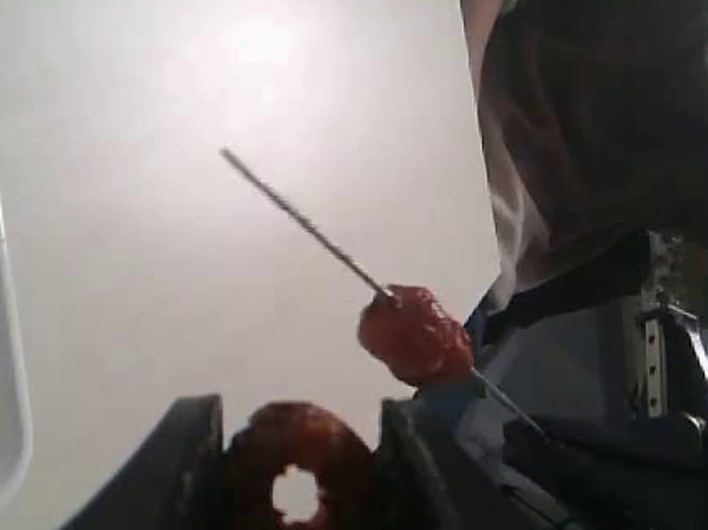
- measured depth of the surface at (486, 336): 150 cm
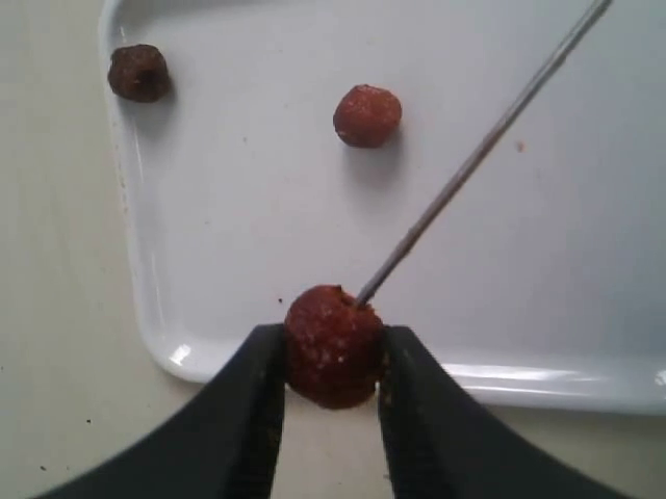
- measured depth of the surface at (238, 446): 7 cm
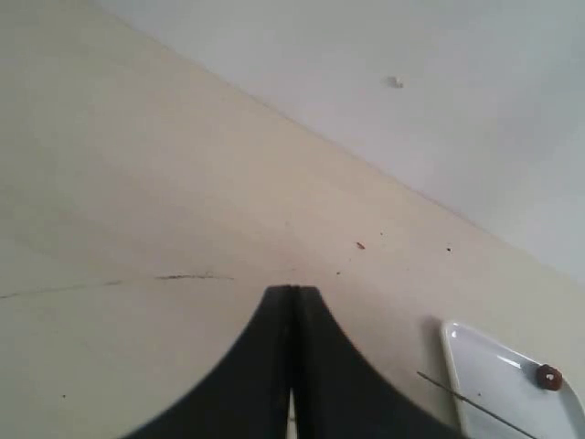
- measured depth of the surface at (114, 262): 32 cm
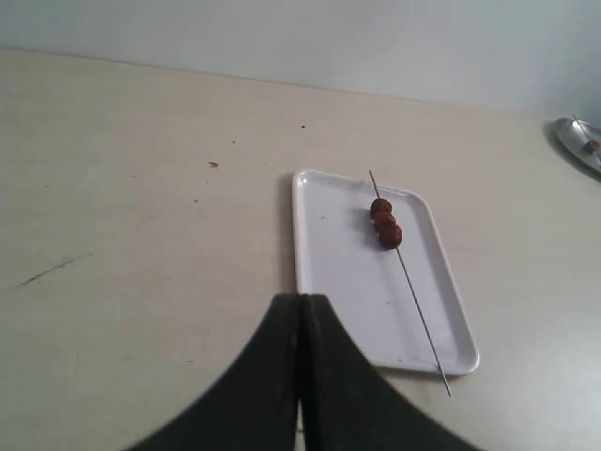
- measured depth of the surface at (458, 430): 42 cm
